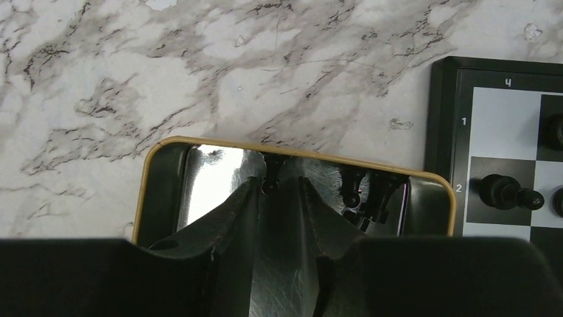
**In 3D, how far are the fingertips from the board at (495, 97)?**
111 millimeters

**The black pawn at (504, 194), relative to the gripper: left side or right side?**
right

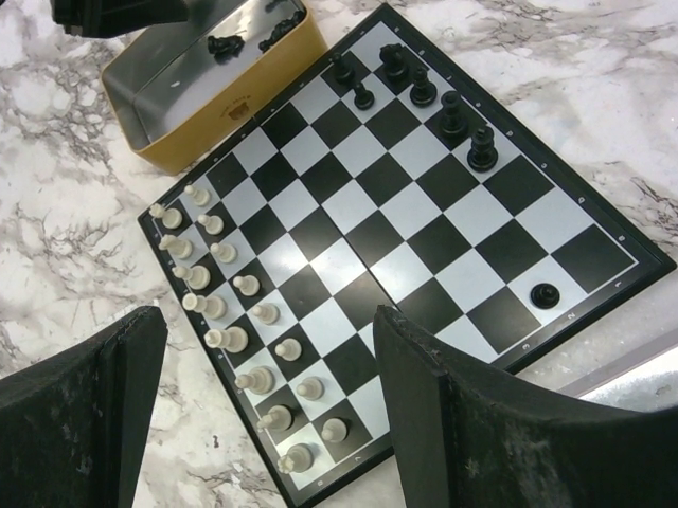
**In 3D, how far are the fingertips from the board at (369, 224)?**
202 millimeters

